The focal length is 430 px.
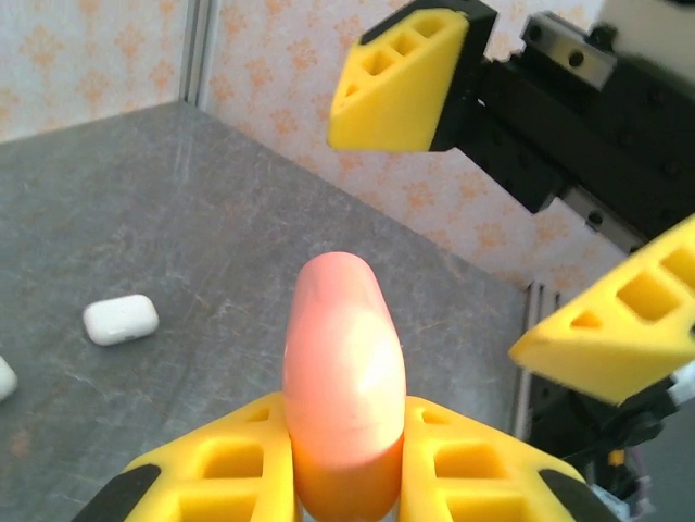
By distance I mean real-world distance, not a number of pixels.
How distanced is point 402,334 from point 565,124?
393 mm

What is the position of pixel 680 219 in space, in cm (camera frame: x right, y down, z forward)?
(11.0, -1.4, 13.7)

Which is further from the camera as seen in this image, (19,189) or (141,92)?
(141,92)

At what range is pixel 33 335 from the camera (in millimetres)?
368

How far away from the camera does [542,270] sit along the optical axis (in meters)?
0.720

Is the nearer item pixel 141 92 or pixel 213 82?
pixel 141 92

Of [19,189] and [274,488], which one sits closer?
[274,488]

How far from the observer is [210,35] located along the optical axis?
2.479 ft

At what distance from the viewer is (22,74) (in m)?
0.544

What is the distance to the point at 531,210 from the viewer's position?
18.4 cm

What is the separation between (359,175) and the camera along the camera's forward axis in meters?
0.777

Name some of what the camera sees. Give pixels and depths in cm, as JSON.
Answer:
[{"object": "white case", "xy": [121, 320], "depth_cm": 38.4}]

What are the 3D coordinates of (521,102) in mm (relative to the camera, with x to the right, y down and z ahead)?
(73, -64, 172)

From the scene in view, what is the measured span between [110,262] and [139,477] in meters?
0.455

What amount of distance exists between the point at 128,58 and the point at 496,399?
2.412ft

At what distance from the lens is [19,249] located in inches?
16.83

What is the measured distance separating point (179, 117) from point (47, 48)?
0.694 feet

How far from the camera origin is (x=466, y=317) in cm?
59.5
